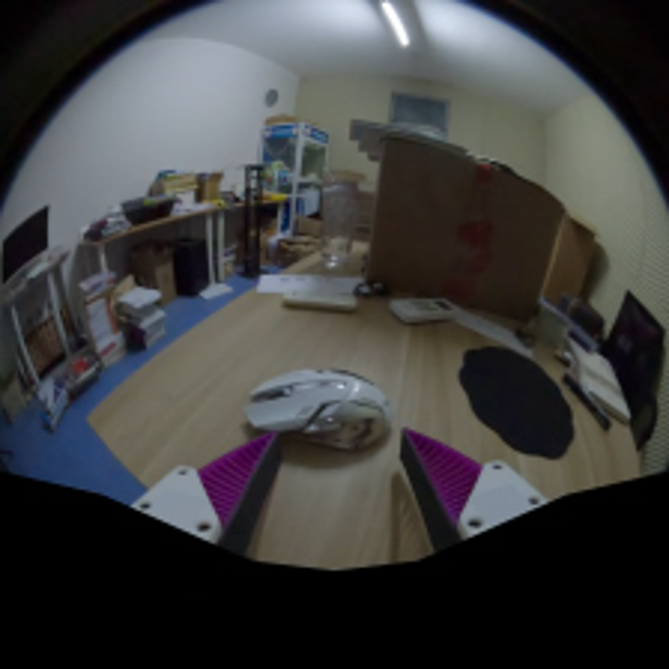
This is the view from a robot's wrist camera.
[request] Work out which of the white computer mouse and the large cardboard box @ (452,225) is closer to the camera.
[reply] The white computer mouse
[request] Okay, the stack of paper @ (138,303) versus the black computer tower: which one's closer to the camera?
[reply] The stack of paper
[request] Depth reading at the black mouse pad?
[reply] About 28.1 cm
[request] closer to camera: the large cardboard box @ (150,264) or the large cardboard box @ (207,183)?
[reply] The large cardboard box @ (150,264)
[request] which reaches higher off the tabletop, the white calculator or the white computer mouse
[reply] The white computer mouse
